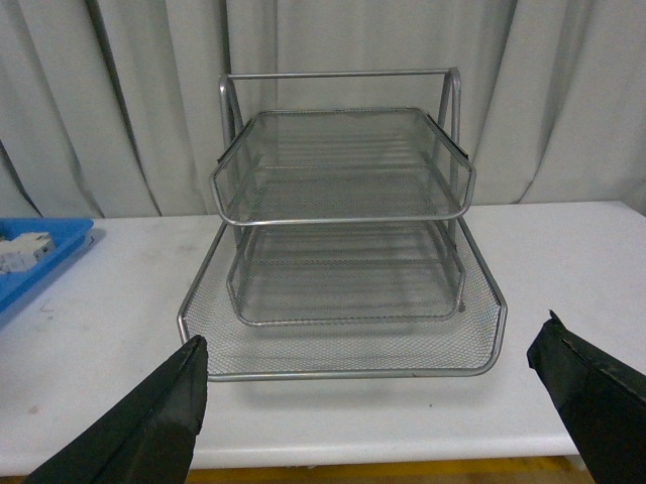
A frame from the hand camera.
> Tell me the distance between the camera and the rack at x=343, y=218. Give it in metres.
0.363
> quick q: pixel x=439, y=241 under 0.3 m from the cam?
no
> Between pixel x=56, y=54 and the rack at x=343, y=218, how far is it (metres)?
0.509
> If I drew a straight line from pixel x=12, y=147 to pixel x=439, y=241, how long would it be (metres)?
0.693
> Estimate depth: pixel x=571, y=140. Give it in metres.
0.646
